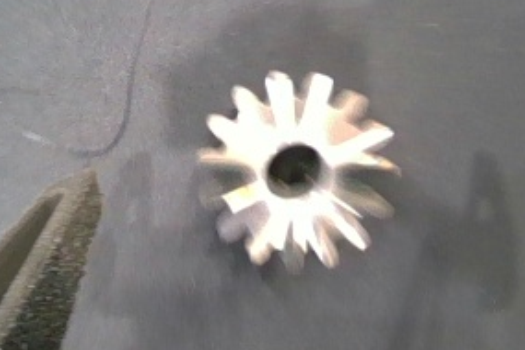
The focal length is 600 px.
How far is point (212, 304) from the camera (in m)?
0.19
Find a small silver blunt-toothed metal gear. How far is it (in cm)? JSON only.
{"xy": [299, 140], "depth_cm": 14.8}
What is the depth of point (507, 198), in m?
0.18
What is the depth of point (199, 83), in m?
0.17
